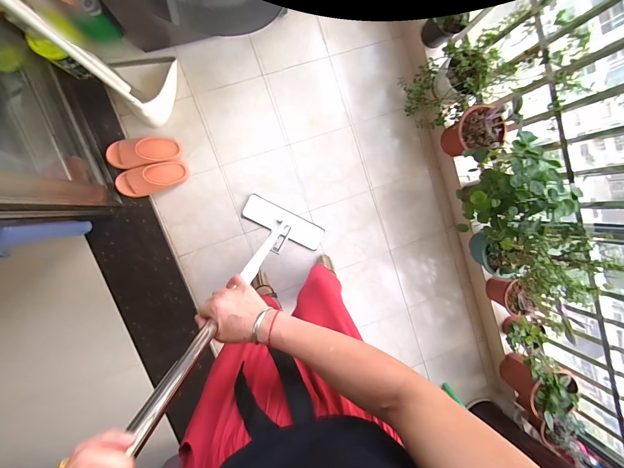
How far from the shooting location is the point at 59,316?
111.2cm

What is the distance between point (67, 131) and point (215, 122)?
500mm

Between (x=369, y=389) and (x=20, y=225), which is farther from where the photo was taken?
(x=20, y=225)

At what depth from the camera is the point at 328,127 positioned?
1.183 meters

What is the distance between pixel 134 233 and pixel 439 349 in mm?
1485

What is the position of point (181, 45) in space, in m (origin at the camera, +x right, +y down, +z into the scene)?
(-0.519, -0.750, 1.115)

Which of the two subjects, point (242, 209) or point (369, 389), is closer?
point (369, 389)

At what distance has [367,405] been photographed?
1.097ft

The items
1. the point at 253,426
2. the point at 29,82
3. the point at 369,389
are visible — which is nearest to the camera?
the point at 369,389

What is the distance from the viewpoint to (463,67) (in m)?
0.984

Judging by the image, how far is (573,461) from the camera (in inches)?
45.87

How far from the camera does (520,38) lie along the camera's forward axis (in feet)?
2.879

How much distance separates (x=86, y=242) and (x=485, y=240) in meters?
1.538

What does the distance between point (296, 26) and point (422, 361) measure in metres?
1.614

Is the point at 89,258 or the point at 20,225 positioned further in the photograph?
the point at 89,258

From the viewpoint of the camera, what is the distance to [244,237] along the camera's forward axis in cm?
119.7

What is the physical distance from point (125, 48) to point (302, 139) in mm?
727

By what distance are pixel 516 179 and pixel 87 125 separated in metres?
1.497

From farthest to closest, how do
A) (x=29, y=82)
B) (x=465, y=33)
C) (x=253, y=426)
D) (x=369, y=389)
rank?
1. (x=465, y=33)
2. (x=29, y=82)
3. (x=253, y=426)
4. (x=369, y=389)

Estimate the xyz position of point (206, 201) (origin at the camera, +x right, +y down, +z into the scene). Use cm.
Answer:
(-44.0, -13.6, 116.8)

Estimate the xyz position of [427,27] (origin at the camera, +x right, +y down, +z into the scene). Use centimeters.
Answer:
(44.1, -78.7, 106.6)

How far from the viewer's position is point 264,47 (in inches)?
44.96

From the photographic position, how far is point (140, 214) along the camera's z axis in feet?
3.641
